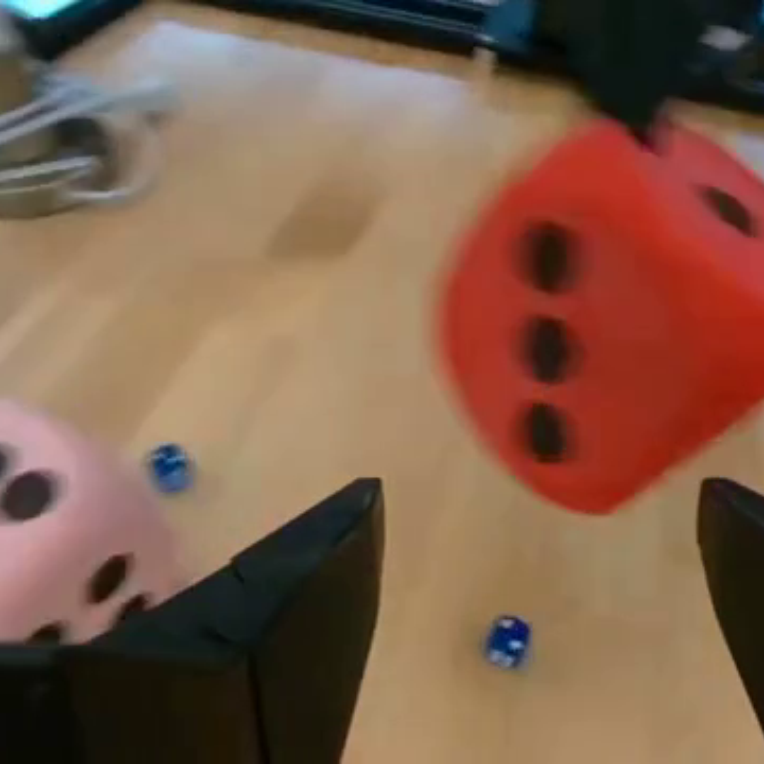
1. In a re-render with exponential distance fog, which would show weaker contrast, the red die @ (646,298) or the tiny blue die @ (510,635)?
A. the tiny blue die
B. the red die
A
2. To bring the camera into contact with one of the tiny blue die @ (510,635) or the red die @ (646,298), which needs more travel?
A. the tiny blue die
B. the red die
A
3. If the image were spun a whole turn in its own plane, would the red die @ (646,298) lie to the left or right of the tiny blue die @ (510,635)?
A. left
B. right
B
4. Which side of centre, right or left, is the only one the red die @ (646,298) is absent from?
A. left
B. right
A
